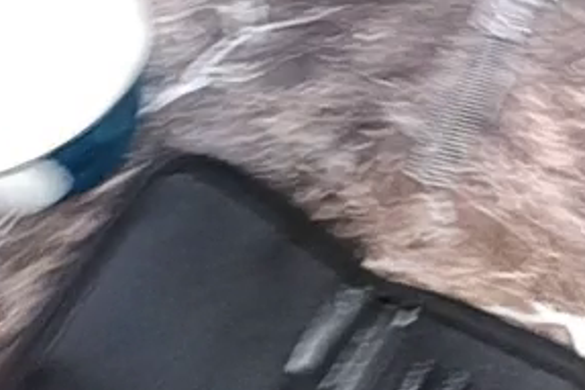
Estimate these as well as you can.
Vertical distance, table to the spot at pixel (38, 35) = 58 millimeters
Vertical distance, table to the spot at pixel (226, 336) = 23 millimeters
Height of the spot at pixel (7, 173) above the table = 59 millimeters
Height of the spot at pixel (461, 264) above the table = 0 millimeters
